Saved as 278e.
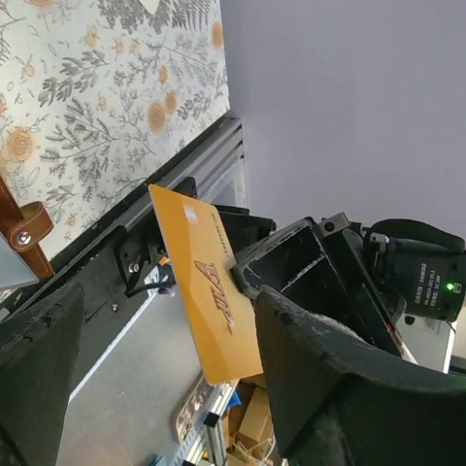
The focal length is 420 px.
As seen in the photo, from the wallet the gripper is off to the right.
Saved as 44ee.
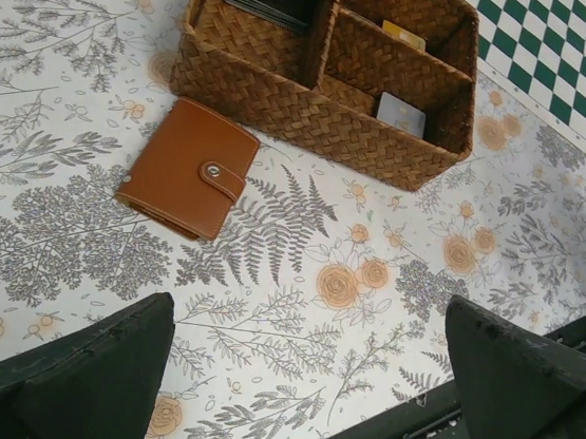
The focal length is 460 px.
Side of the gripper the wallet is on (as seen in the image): left
